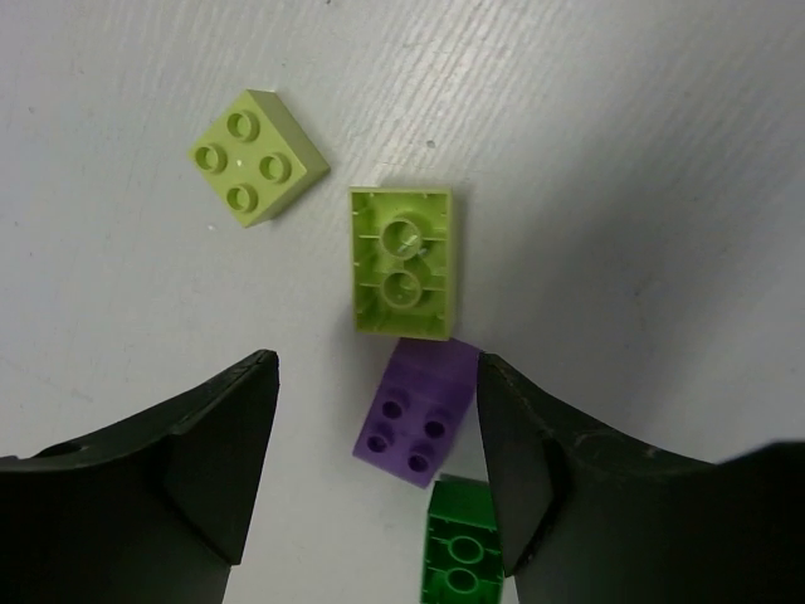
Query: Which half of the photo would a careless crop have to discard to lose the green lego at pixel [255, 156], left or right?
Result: Left
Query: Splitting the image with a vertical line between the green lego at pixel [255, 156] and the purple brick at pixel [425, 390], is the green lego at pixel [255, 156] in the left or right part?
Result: Left
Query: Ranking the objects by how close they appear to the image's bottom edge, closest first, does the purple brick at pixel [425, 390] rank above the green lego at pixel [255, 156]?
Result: Yes
